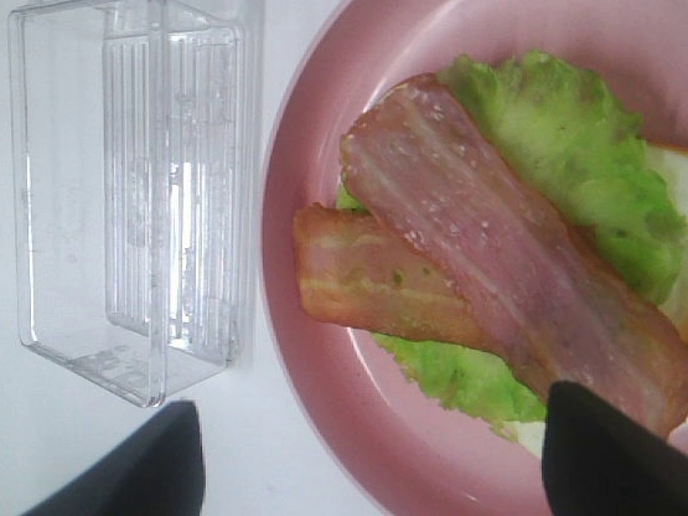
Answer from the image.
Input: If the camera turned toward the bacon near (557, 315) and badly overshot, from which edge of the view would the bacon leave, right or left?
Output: left
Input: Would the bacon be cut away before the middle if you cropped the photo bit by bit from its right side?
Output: yes
